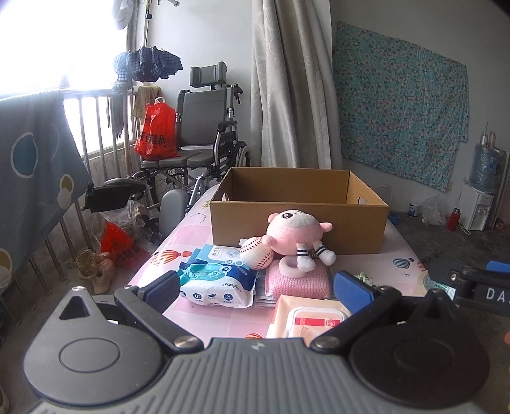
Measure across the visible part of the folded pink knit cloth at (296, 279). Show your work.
Actual size ≈ 11.3 cm
Endpoints: (264, 279), (329, 279)
Size in pixels = 329 − 264 = 65 px
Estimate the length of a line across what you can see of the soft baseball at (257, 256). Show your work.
Actual size ≈ 6.0 cm
Endpoints: (244, 241), (266, 267)
Size in pixels = √((266 − 244)² + (267 − 241)²) = 34 px
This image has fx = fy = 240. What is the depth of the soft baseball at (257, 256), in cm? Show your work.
Depth = focal length × actual size ÷ size in pixels = 240 × 6.0 ÷ 34 = 42.4 cm
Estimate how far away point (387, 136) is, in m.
1.610
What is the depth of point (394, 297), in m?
0.082
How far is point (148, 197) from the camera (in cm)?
157.6
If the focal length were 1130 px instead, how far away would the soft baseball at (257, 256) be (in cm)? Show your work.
Depth = focal length × actual size ÷ size in pixels = 1130 × 6.0 ÷ 34 = 199.4 cm
